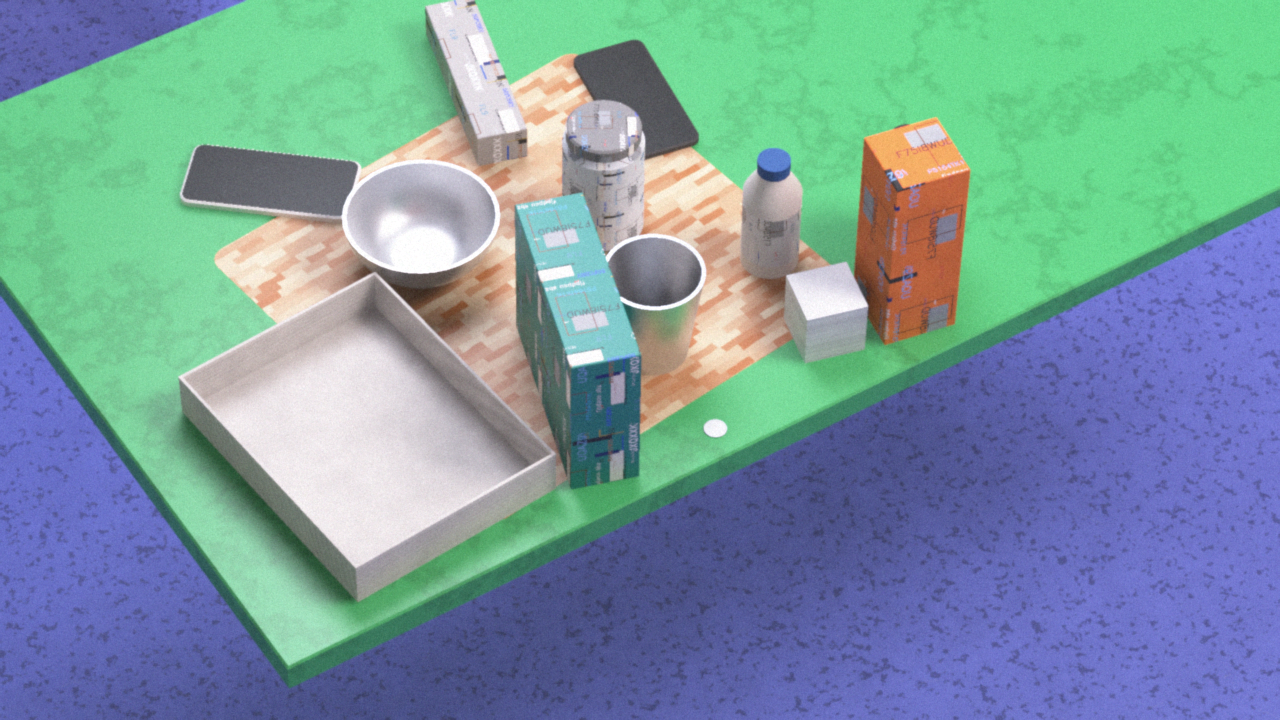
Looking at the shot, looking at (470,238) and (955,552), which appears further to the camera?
(955,552)

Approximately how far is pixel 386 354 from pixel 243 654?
0.772 m

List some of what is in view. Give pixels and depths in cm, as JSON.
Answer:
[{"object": "phone", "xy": [640, 92], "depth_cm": 386.2}]

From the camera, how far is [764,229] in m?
3.668

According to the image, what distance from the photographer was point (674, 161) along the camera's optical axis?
381.3 centimetres

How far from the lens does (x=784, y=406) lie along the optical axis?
361.2 cm

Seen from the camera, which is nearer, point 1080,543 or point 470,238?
point 470,238

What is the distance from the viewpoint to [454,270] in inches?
143.69

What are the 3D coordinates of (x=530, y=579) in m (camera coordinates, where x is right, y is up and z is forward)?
(-0.117, -0.234, 4.395)

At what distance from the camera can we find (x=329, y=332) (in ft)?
12.008

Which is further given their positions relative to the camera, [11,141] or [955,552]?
[955,552]

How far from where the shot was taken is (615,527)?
11.644ft

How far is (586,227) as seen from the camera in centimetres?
353.8

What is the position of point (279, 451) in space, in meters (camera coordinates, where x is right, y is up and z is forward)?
(-0.312, -0.079, 3.566)

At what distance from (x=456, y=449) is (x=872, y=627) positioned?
0.909 meters

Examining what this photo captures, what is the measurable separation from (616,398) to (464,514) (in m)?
0.162

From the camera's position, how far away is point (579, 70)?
3.882 m

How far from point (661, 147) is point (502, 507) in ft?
1.520
